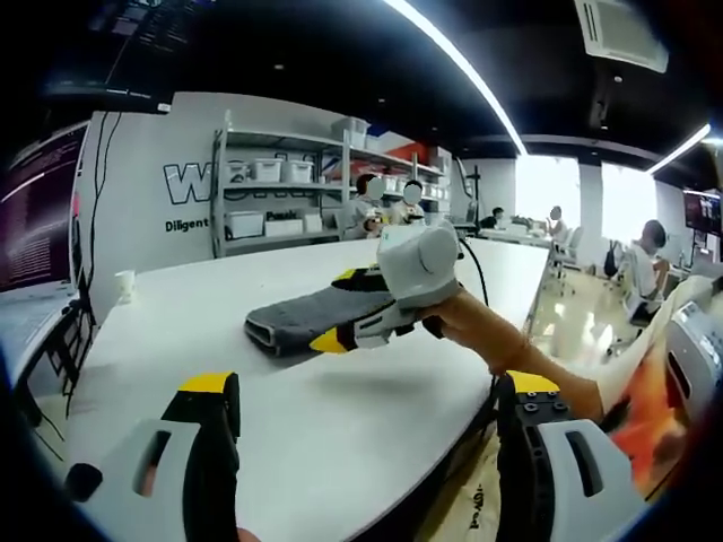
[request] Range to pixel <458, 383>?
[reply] It's about 261 mm away.
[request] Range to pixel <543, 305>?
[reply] It's about 2645 mm away.
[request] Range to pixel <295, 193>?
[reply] It's about 2951 mm away.
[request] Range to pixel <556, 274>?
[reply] It's about 3672 mm away.
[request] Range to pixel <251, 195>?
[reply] It's about 2531 mm away.
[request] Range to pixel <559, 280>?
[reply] It's about 3531 mm away.
